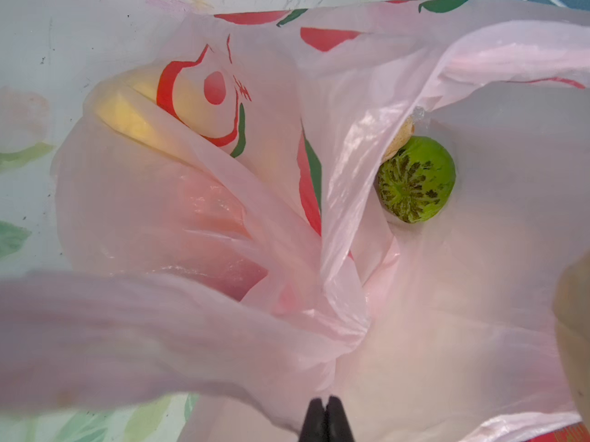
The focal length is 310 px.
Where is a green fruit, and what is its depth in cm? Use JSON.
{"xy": [418, 176], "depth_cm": 24.2}
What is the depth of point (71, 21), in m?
0.241
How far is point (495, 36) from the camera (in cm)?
9.6
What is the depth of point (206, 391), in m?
0.205
